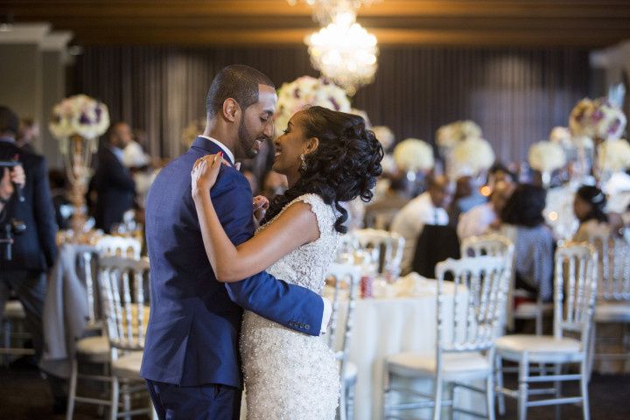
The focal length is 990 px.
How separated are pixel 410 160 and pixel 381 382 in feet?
27.6

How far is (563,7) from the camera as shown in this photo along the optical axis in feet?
41.8

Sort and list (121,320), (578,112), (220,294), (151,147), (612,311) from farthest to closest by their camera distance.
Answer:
(151,147) > (578,112) > (612,311) > (121,320) > (220,294)

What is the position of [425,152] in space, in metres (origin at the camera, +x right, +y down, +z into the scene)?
(1.48, -0.76, 13.14)

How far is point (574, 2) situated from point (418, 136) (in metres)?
6.45

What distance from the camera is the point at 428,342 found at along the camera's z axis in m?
5.02

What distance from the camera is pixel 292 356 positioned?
2406 millimetres

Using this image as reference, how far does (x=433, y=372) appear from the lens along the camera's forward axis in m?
4.66

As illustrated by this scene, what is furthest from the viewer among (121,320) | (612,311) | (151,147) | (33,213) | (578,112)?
(151,147)

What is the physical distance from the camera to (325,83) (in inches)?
240

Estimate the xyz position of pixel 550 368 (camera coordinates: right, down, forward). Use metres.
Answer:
(1.43, 0.96, 5.96)

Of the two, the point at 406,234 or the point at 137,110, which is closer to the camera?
the point at 406,234

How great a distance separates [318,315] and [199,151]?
0.48 m

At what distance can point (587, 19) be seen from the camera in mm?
13938

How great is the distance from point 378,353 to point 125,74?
46.5 ft

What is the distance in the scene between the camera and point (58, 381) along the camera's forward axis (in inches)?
223

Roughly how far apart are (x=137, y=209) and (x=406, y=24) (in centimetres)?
722

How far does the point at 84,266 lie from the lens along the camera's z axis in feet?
18.6

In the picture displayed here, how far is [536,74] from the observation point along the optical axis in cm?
1833

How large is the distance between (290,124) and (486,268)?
7.81 ft

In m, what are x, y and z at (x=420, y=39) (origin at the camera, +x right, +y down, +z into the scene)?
(1.75, -2.83, 16.38)

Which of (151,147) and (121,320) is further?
(151,147)

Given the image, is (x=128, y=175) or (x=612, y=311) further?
(x=128, y=175)
